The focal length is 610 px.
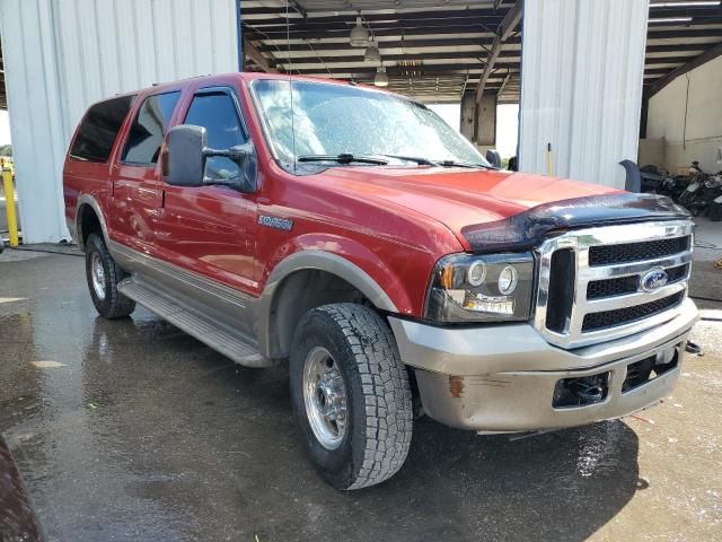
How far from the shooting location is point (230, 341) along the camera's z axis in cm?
356

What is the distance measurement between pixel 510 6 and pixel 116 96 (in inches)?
399

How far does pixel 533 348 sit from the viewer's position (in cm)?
225

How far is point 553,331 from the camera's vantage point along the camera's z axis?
2.32 metres

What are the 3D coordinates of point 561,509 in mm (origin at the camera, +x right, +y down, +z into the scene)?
(868, 1035, 2635)

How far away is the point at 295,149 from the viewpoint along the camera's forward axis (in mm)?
3242

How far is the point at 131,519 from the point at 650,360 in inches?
93.3

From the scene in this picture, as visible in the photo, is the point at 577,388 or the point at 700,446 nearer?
the point at 577,388

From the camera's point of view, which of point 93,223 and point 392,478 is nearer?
point 392,478

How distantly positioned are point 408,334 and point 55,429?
228 cm

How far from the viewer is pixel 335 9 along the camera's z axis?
12.6 meters

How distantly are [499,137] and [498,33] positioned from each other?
1509 cm

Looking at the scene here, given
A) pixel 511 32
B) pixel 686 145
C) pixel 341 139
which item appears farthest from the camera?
pixel 686 145

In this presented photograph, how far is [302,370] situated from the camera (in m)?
2.88

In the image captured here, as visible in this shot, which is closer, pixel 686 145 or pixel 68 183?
pixel 68 183

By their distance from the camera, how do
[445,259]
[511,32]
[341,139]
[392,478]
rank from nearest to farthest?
[445,259]
[392,478]
[341,139]
[511,32]

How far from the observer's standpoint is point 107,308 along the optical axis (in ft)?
18.3

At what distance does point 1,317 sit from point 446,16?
461 inches

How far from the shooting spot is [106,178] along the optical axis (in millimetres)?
5070

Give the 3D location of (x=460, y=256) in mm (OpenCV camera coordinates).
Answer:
(369, -52, 2248)

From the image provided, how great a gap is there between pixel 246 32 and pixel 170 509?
1443cm

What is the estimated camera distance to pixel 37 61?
1002 centimetres

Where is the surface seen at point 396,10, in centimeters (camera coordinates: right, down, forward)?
(76, -557, 1302)
